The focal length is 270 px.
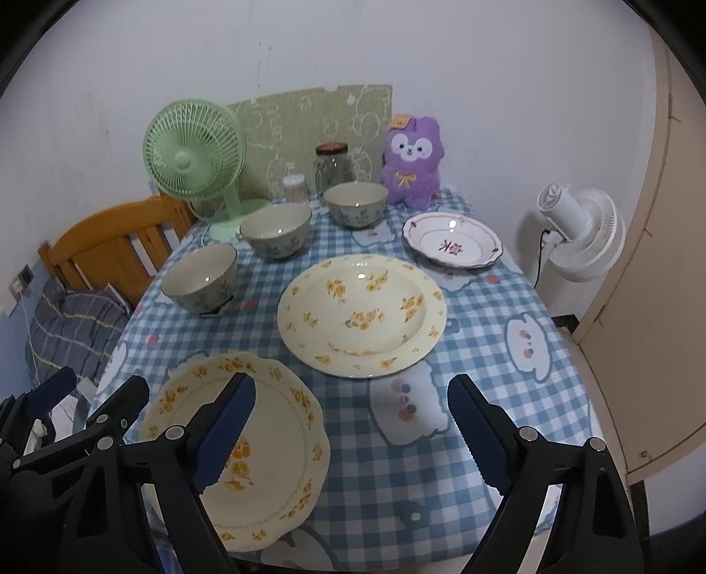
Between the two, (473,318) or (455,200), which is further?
(455,200)

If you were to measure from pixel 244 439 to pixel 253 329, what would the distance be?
156mm

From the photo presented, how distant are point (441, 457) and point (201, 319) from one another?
14.59 inches

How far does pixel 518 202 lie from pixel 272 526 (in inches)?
36.02

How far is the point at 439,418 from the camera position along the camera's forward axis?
0.822ft

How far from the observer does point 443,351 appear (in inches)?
12.08

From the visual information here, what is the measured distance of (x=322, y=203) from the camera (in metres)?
0.608

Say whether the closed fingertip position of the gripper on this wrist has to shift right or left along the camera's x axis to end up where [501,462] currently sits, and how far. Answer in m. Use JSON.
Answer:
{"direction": "right", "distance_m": 0.043}

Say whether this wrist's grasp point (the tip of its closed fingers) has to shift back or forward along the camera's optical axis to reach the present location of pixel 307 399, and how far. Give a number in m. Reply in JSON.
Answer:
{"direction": "forward", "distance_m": 0.113}

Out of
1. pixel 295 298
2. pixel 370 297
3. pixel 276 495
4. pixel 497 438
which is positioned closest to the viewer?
pixel 497 438

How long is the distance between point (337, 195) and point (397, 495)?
0.508m

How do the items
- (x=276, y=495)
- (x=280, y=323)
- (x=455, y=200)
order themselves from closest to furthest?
(x=276, y=495), (x=280, y=323), (x=455, y=200)

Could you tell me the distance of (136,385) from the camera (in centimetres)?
11.2

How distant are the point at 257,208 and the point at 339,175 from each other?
0.207 meters

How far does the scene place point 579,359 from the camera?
0.992m

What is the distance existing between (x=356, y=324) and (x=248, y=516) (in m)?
0.252

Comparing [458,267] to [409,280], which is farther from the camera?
[458,267]

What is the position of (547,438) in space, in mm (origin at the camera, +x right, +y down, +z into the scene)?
(212, 146, 210)

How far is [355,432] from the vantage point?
248 mm

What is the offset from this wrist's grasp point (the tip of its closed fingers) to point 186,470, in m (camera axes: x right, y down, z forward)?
(-0.047, 0.010, -0.074)

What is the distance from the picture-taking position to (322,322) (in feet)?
1.118

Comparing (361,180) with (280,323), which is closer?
(280,323)

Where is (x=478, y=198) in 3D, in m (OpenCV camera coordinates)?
(0.364, -0.299, 0.675)

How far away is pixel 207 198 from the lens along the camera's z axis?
0.455 m

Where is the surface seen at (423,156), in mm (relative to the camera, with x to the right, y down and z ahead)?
(153, -310, 503)

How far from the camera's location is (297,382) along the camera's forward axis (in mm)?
255

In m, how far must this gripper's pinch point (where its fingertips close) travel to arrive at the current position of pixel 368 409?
0.154
